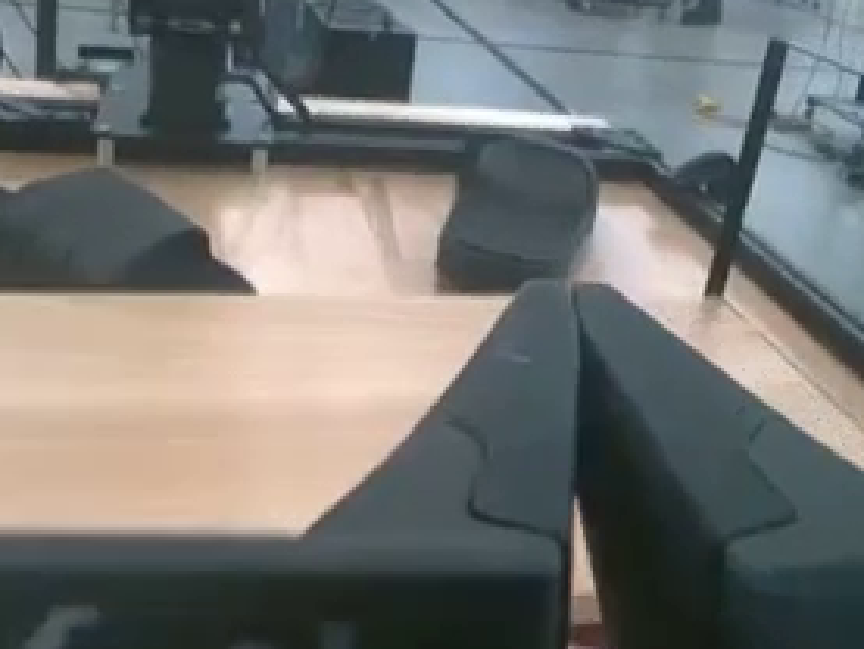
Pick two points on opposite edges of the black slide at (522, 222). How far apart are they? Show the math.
True size ≈ 8.5 cm
Edges: (457, 201), (585, 242)
Size in the image = √((585 - 457)² + (242 - 201)²) = 134 px
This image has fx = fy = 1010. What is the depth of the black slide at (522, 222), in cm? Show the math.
Depth = focal length · true size / size in the image = 1010 · 8.5 / 134 = 64.1 cm
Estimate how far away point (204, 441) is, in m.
0.341
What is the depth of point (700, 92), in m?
4.467
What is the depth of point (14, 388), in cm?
35.6
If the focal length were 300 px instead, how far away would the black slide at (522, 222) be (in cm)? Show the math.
Depth = focal length · true size / size in the image = 300 · 8.5 / 134 = 19.0 cm
